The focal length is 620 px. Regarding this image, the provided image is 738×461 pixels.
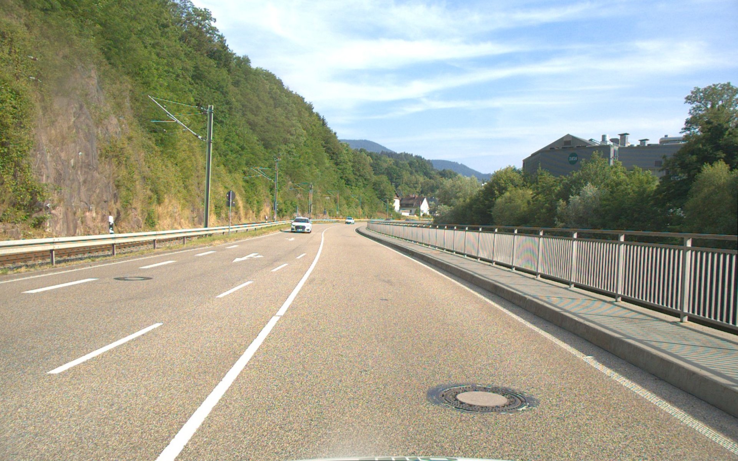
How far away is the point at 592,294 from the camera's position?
1085 centimetres

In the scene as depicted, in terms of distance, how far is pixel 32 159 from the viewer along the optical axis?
2781 cm

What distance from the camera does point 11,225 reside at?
27592mm

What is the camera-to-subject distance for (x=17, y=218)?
91.7 feet

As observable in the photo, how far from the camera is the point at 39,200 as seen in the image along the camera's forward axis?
29.7 meters

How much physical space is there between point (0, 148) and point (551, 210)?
6109cm

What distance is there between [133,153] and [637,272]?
40.8 m

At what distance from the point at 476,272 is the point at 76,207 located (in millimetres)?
25462

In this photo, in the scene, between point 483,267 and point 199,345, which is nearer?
point 199,345

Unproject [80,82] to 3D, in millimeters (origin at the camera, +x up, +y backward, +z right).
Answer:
(8454, -38200, -18160)

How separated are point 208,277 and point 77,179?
75.9ft

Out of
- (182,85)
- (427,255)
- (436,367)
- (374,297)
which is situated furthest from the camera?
(182,85)

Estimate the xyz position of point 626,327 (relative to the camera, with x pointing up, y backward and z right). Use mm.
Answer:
(-1179, -7653, 3099)

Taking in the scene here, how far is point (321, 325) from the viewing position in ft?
28.3

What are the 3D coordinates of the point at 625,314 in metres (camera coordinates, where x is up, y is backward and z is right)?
(-1.18, -8.70, 3.51)

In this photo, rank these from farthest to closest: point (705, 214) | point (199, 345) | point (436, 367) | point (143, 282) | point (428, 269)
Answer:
1. point (705, 214)
2. point (428, 269)
3. point (143, 282)
4. point (199, 345)
5. point (436, 367)

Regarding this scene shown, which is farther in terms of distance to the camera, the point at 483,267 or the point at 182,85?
the point at 182,85

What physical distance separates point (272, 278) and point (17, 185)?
62.5 ft

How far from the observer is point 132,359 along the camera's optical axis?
6447 millimetres

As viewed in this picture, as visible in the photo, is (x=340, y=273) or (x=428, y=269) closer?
(x=340, y=273)

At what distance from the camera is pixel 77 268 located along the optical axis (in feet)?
53.0

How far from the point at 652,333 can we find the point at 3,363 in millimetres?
6938

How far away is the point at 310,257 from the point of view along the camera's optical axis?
70.6 feet
